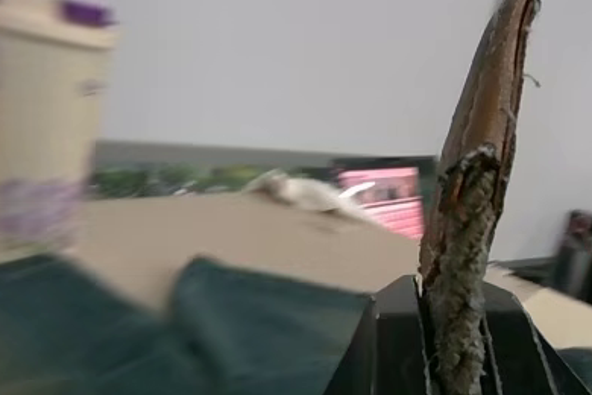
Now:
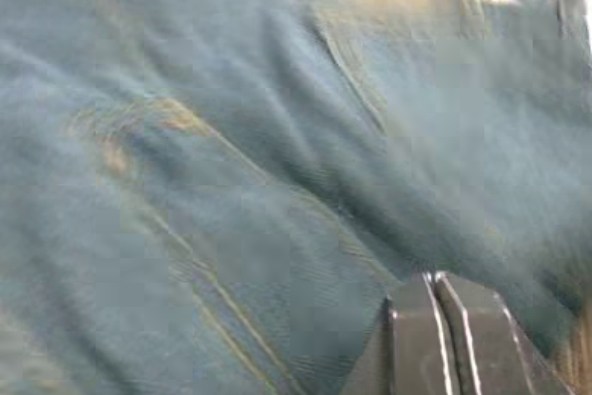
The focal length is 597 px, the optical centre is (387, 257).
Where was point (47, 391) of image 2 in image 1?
out of view
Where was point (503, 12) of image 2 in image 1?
hidden
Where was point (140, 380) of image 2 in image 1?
out of view
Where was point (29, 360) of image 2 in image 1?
out of view
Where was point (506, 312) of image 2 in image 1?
on the gripper
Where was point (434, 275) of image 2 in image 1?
on the gripper
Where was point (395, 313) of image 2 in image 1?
on the gripper
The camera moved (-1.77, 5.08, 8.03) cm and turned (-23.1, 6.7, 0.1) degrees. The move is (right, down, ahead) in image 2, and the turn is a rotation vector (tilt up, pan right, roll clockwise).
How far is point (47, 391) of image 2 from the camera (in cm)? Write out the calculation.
In image 1: out of view, so can't triangulate
Estimated depth ≈ 10.0 cm
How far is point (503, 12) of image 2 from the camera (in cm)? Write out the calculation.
In image 1: hidden, so can't triangulate
Estimated depth ≈ 33.8 cm
